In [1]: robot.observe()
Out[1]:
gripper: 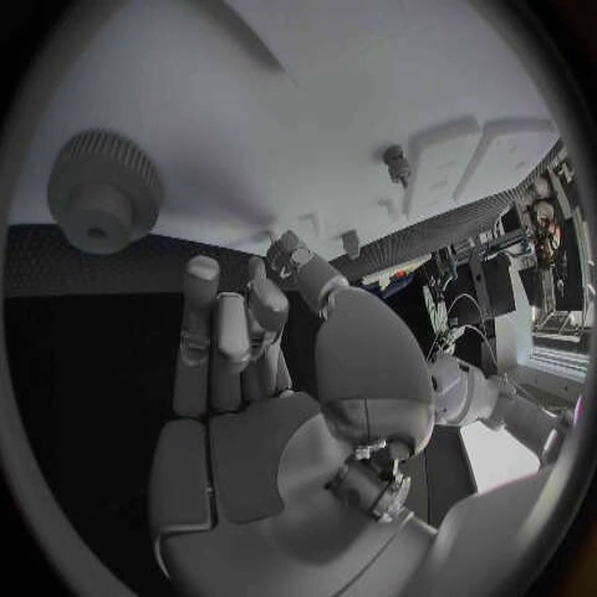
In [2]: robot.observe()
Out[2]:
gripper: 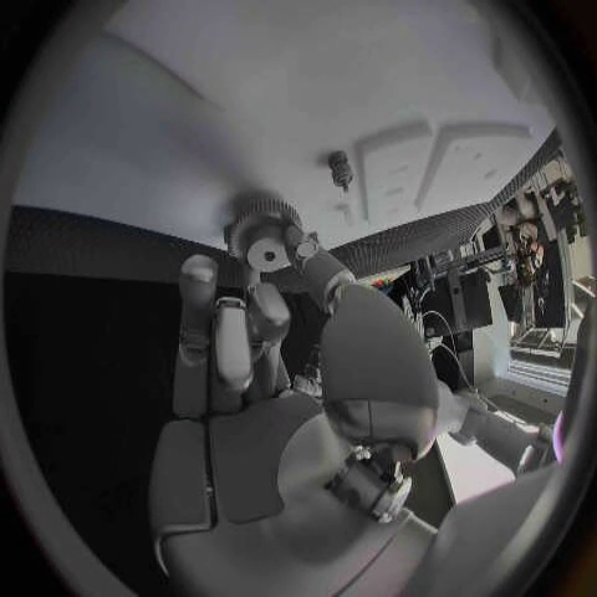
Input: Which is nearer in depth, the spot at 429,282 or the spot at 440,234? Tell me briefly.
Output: Should be the spot at 440,234.
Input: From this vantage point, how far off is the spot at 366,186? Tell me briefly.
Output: Estimated at 118 millimetres.
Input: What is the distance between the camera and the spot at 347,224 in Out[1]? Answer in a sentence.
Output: I'd estimate 167 millimetres.
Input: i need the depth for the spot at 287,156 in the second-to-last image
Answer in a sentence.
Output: I'd estimate 75 millimetres.
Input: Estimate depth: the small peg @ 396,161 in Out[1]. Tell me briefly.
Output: Maybe 76 millimetres.
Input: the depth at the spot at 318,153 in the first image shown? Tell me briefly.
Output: 77 millimetres from the camera.
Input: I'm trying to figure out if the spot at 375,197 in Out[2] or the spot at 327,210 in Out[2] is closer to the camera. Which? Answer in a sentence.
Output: The spot at 375,197 in Out[2] is nearer.
